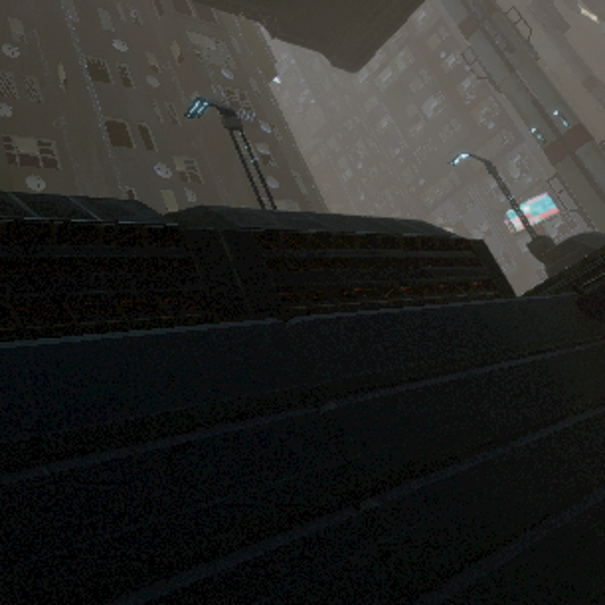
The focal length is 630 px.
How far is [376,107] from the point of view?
208 feet

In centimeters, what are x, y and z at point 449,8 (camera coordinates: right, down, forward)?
(844, -1707, 3559)

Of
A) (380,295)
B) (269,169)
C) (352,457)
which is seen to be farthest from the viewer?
(269,169)

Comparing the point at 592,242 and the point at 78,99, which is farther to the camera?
the point at 78,99

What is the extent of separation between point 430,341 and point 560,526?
2.49 meters

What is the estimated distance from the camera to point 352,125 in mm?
62741

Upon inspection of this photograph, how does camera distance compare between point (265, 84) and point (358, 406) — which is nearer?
point (358, 406)

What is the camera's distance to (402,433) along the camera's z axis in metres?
6.82

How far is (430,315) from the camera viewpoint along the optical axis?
327 inches

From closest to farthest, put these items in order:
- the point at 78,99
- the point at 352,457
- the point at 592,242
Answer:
the point at 352,457 < the point at 592,242 < the point at 78,99

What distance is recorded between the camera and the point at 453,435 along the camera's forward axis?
24.1 ft

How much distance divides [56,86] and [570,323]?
1901 cm

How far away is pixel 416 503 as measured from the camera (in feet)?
21.2

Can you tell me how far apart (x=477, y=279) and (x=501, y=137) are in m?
49.3

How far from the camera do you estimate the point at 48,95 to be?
21.6 metres

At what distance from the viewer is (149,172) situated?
68.1ft

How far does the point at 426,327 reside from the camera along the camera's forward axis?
8108 mm

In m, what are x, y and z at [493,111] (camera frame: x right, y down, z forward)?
(16.53, -16.92, 55.13)

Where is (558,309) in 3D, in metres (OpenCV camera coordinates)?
(4.21, 0.04, 10.93)

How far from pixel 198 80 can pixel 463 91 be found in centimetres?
3797

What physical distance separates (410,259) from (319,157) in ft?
202

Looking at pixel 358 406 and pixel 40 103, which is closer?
pixel 358 406

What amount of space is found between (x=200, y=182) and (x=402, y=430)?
772 inches
